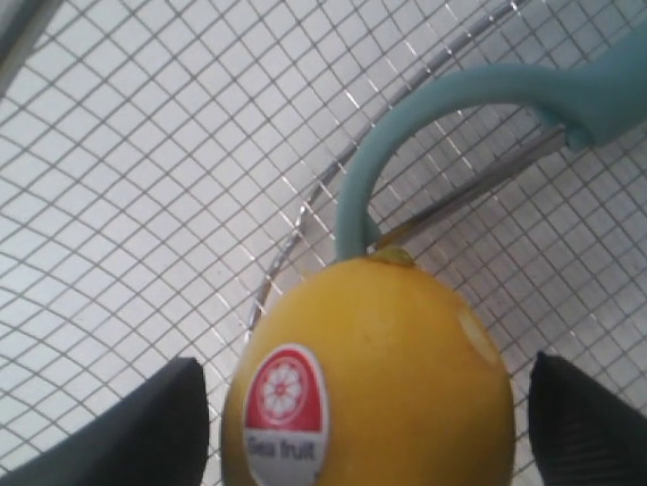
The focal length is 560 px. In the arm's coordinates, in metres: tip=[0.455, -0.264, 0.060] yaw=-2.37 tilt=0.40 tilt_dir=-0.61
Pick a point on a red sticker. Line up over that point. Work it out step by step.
Red sticker: pixel (285, 415)
Where the gripper would land: (368, 396)
Error right in the picture ≈ -0.011 m
Error up in the picture ≈ 0.004 m
Picture right, in the arm's axes = (cos(yaw), sin(yaw)) = (cos(-2.37), sin(-2.37)) = (-0.717, -0.697)
Picture up, in the arm's axes = (-sin(yaw), cos(yaw)) = (0.697, -0.717)
Move = error right * picture right + error up * picture up = -0.011 * (-0.717, -0.697) + 0.004 * (0.697, -0.717) = (0.011, 0.005) m
New position = tip + move = (0.455, -0.264) + (0.011, 0.005) = (0.466, -0.259) m
Length of the move = sqrt(0.011^2 + 0.005^2) = 0.012 m
Lined up to begin with (within 0.02 m)? 0.012 < 0.02, so yes
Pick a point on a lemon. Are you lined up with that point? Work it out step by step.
Lemon: pixel (369, 397)
Where the gripper would land: (368, 396)
Error right in the picture ≈ 0.001 m
Error up in the picture ≈ 0.007 m
Picture right, in the arm's axes = (cos(yaw), sin(yaw)) = (cos(-2.37), sin(-2.37)) = (-0.717, -0.697)
Picture up, in the arm's axes = (-sin(yaw), cos(yaw)) = (0.697, -0.717)
Move = error right * picture right + error up * picture up = 0.001 * (-0.717, -0.697) + 0.007 * (0.697, -0.717) = (0.004, -0.006) m
New position = tip + move = (0.455, -0.264) + (0.004, -0.006) = (0.459, -0.270) m
Length of the move = sqrt(0.004^2 + (-0.006)^2) = 0.007 m
Lined up (within 0.02 m)? 0.007 < 0.02, so yes
